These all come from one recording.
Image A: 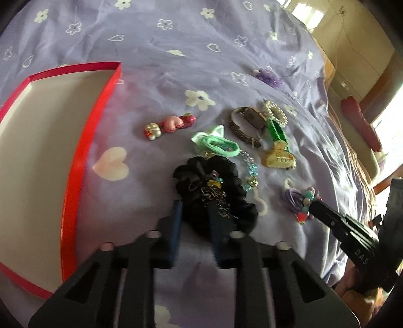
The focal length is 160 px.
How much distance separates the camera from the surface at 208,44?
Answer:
32.1 centimetres
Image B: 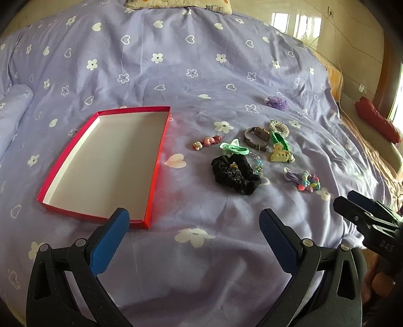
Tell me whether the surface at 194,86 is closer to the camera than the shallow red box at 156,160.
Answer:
no
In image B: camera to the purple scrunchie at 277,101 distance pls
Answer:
42.8 centimetres
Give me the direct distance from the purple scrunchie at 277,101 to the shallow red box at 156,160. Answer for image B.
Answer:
43.5 centimetres
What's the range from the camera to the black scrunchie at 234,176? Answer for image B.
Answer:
22.4 centimetres
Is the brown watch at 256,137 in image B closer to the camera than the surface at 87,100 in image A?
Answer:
no
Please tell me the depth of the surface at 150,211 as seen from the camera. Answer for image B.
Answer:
18.3 centimetres
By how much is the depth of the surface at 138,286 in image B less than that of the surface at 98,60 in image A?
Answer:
8.8 centimetres
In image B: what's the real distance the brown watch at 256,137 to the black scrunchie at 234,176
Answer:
15.5 centimetres
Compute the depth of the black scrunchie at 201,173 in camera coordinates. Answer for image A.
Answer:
13.2 centimetres
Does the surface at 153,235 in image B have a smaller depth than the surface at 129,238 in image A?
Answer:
no
